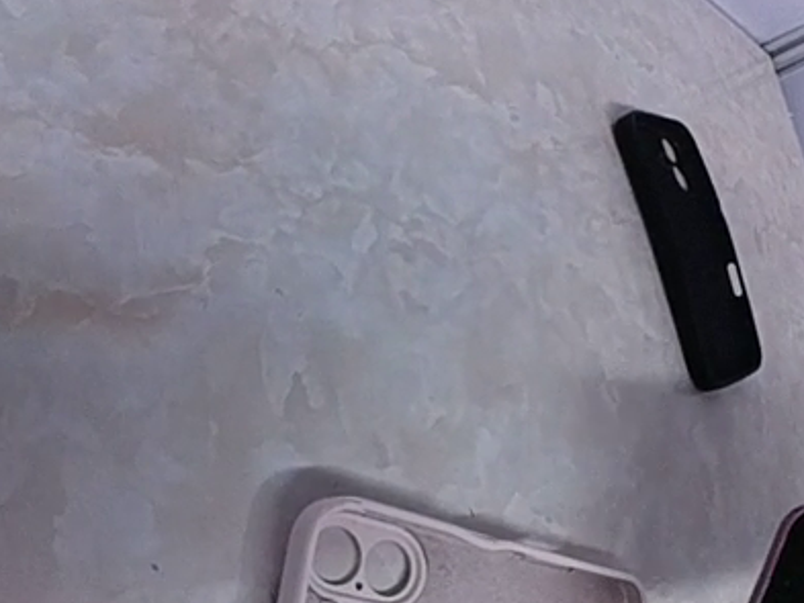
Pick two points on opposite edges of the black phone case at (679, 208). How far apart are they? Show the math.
True span ≈ 15.5 cm
Edges: (649, 112), (734, 381)
Apparent span = √((734 − 649)² + (381 − 112)²) = 282 px
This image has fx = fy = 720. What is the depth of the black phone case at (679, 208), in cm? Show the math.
Depth = focal length × true span / apparent span = 720 × 15.5 / 282 = 39.6 cm
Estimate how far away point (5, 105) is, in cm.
15.4
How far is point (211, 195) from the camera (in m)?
0.19
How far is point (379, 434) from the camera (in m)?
0.21
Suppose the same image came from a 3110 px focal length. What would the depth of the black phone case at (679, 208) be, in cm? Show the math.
Depth = focal length × true span / apparent span = 3110 × 15.5 / 282 = 170.9 cm
